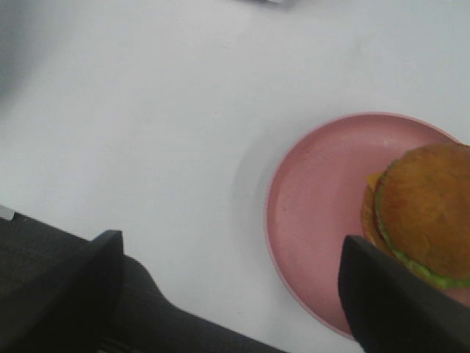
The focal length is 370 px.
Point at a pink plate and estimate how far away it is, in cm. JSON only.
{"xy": [319, 184], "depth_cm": 35.1}
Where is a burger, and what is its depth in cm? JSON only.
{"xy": [415, 213], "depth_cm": 25.9}
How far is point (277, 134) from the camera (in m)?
0.379
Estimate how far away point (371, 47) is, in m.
0.417
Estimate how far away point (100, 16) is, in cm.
44.1
